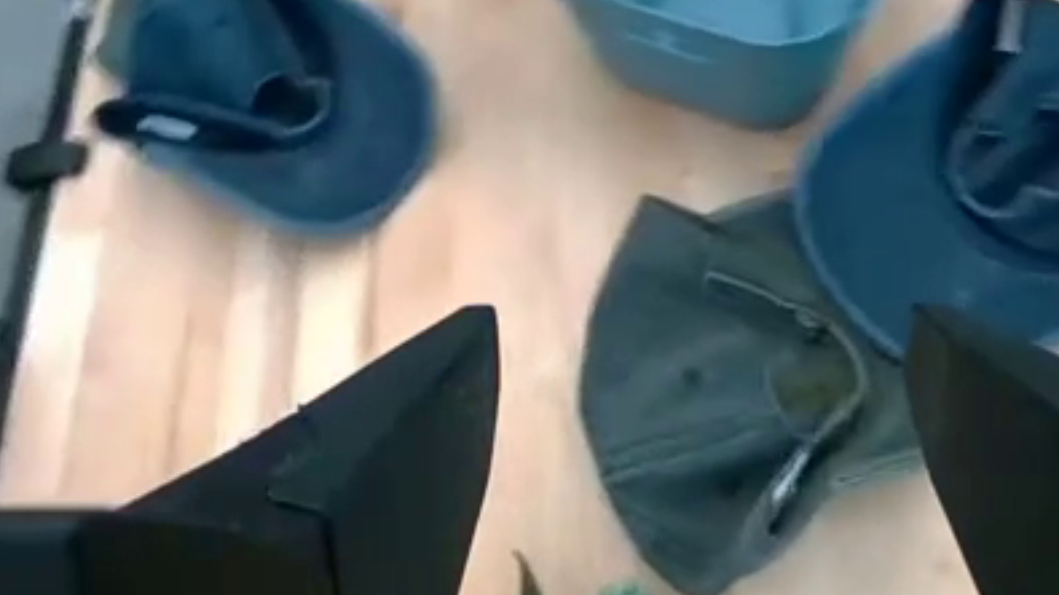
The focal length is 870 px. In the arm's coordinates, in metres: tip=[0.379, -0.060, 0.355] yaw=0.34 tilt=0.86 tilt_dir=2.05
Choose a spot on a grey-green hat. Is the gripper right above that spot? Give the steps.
Grey-green hat: at (743, 400)
Spot straight below the gripper: (748, 553)
Offset right in the image ≈ 0.002 m
Offset up in the image ≈ 0.077 m
Image right, in the arm's axes = (cos(yaw), sin(yaw)) = (cos(0.34), sin(0.34)) = (0.943, 0.333)
Image up, in the arm's axes = (-sin(yaw), cos(yaw)) = (-0.333, 0.943)
Move = offset right * image right + offset up * image up = 0.002 * (0.943, 0.333) + 0.077 * (-0.333, 0.943) = (-0.024, 0.073) m
Target = tip + move = (0.379, -0.060) + (-0.024, 0.073) = (0.355, 0.013) m
Distance to move = sqrt((-0.024)^2 + 0.073^2) = 0.077 m
Lined up (within 0.02 m)? 0.077 >= 0.02, so no
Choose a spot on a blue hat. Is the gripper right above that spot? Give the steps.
Blue hat: at (1033, 172)
Spot straight below the gripper: (748, 553)
Offset right in the image ≈ 0.166 m
Offset up in the image ≈ 0.193 m
Image right, in the arm's axes = (cos(yaw), sin(yaw)) = (cos(0.34), sin(0.34)) = (0.943, 0.333)
Image up, in the arm's axes = (-sin(yaw), cos(yaw)) = (-0.333, 0.943)
Move = offset right * image right + offset up * image up = 0.166 * (0.943, 0.333) + 0.193 * (-0.333, 0.943) = (0.092, 0.237) m
Target = tip + move = (0.379, -0.060) + (0.092, 0.237) = (0.471, 0.177) m
Distance to move = sqrt(0.092^2 + 0.237^2) = 0.254 m
Lined up (within 0.02 m)? 0.254 >= 0.02, so no
